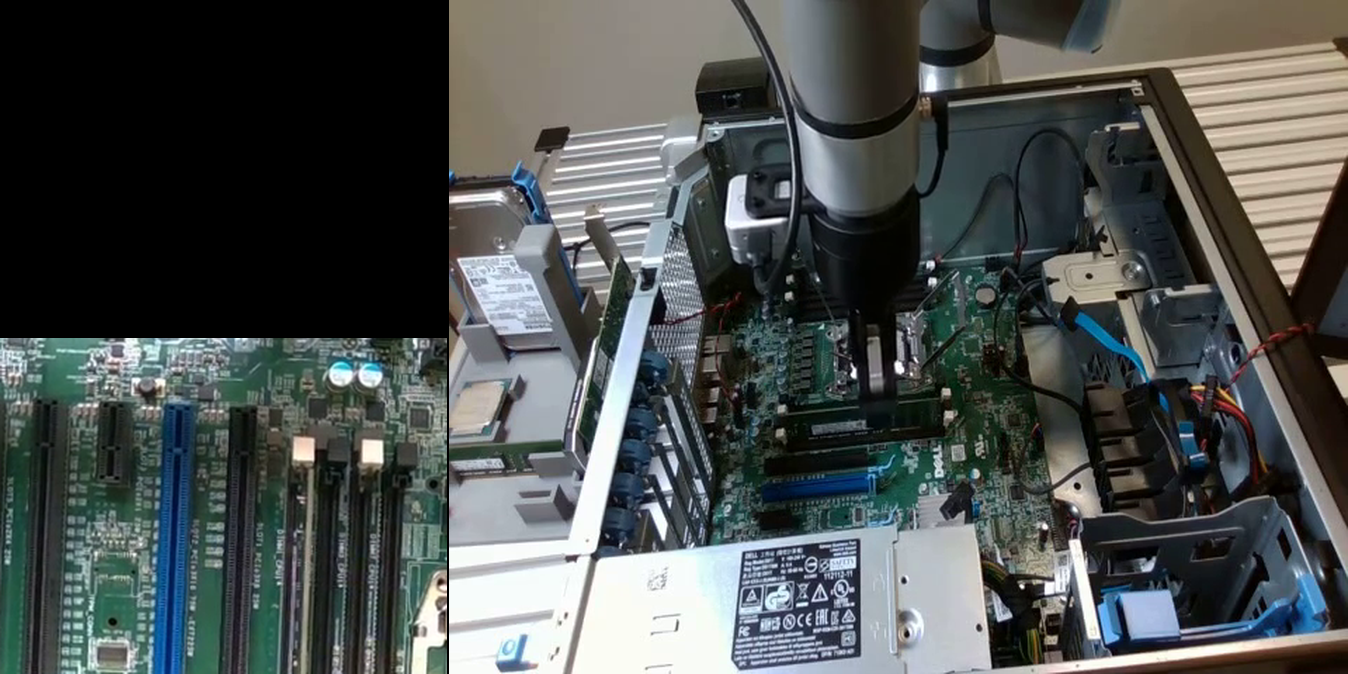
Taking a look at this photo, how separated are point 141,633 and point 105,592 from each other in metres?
0.02

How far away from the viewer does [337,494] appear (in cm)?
18.6

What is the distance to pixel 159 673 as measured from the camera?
179 mm

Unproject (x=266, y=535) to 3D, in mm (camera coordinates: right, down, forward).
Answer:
(14, 10, 189)

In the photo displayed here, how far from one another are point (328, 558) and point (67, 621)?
87 mm

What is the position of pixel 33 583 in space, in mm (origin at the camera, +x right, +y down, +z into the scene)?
(-60, 24, 184)

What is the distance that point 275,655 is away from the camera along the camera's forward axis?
0.19 m

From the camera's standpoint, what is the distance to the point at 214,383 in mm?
192

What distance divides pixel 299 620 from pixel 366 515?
40 mm

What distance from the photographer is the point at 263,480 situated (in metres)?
0.19

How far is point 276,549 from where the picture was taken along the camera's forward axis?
0.619ft

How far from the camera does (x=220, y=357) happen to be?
0.19 m

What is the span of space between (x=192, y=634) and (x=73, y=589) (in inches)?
1.64

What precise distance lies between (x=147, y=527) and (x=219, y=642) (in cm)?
4.4

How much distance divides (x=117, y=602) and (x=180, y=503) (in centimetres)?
3.9

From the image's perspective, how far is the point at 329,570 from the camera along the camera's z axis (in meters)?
0.19

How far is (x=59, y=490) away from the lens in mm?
189

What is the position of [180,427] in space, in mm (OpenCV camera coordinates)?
(-13, -24, 183)
